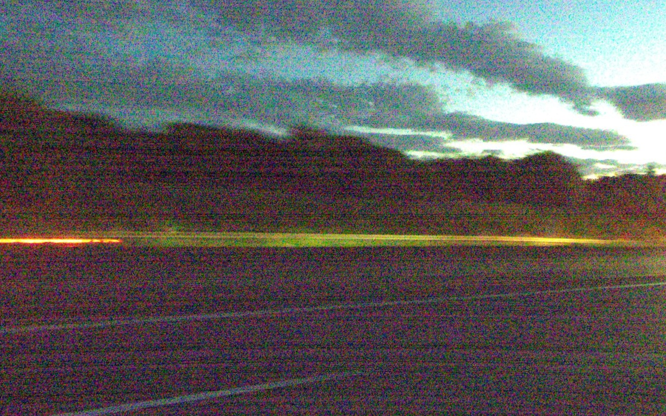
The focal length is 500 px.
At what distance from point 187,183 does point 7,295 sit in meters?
32.5

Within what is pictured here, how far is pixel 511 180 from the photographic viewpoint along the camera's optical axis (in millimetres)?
54500

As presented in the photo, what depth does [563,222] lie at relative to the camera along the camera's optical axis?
49786 mm

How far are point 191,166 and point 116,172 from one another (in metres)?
5.47

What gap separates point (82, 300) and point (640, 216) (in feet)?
215

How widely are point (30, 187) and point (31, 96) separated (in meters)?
6.16

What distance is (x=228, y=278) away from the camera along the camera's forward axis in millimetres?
9485

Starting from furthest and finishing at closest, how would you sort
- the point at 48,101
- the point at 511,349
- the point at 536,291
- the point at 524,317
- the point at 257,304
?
1. the point at 48,101
2. the point at 536,291
3. the point at 257,304
4. the point at 524,317
5. the point at 511,349

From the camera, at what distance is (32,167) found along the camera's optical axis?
99.5 feet

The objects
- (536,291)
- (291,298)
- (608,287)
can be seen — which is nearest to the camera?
(291,298)

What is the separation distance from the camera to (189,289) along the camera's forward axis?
909cm

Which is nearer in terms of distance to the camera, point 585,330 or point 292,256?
point 585,330

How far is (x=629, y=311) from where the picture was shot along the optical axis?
917cm

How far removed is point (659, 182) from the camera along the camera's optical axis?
6257cm

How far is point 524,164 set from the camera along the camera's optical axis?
60060 mm

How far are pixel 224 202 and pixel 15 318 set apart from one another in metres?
28.1

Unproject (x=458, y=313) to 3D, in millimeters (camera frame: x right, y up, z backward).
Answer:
(2208, -1784, -8598)

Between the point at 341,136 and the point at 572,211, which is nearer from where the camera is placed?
the point at 341,136

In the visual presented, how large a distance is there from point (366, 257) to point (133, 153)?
31487 mm

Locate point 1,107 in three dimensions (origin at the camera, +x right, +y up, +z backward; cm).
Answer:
(-2048, 590, -3223)

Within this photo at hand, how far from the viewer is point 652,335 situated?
7064 mm

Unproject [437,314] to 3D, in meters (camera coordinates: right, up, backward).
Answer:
(1.82, -1.76, -8.49)

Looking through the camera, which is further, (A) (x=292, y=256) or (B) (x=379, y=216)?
(B) (x=379, y=216)
